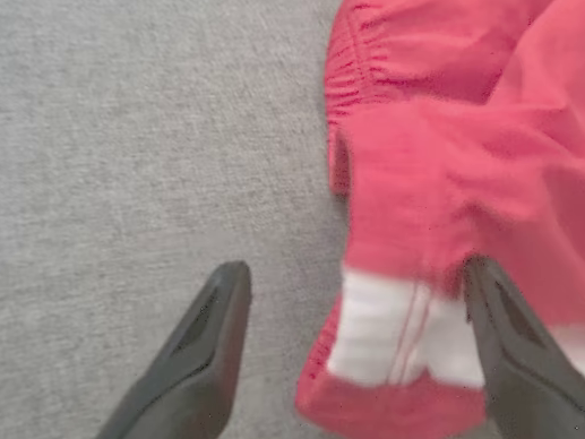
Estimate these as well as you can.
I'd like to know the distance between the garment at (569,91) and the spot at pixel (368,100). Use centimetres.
6.2 centimetres.
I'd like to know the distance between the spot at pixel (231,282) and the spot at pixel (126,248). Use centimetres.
5.9 centimetres.
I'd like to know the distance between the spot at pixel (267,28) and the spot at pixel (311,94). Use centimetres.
3.3 centimetres.
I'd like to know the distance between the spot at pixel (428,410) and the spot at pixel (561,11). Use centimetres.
13.2 centimetres.
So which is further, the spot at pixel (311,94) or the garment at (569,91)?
The spot at pixel (311,94).
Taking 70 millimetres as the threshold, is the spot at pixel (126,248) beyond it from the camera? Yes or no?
Yes.
